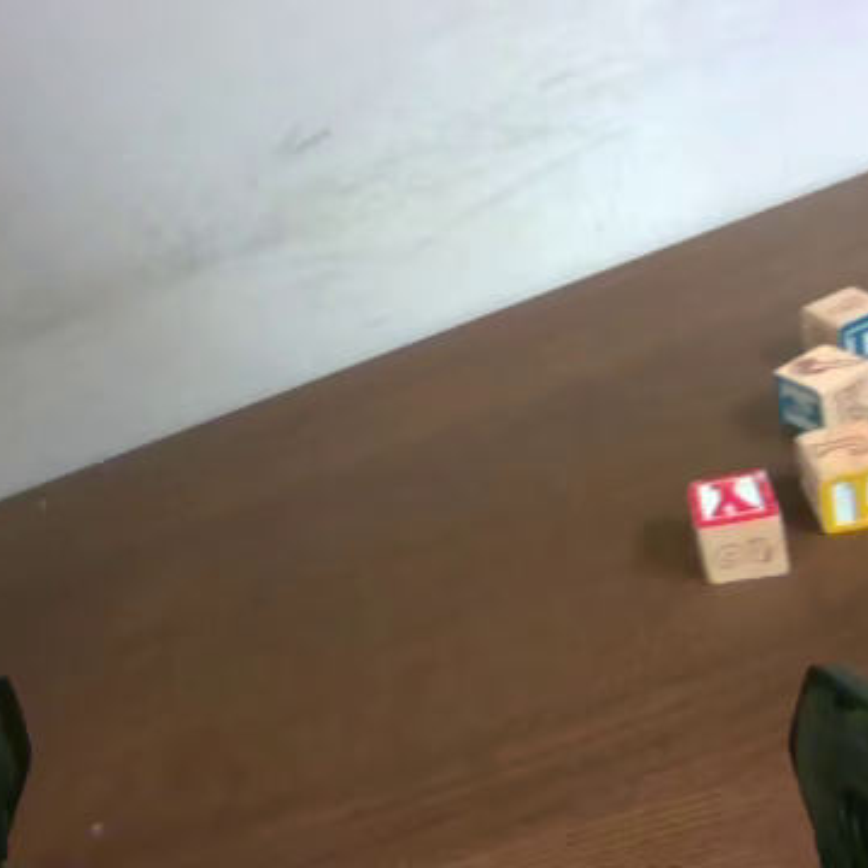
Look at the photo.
**Question:** Counting everything to the gripper's right as seen by the camera, is the yellow-marked block at x=849, y=459 one of the things counted?
**Answer:** Yes.

**Question:** Suppose the image were accidentally flipped left-to-right. On which side of centre would the red-lettered cube at x=736, y=514 then be, right or left?
**Answer:** Left.

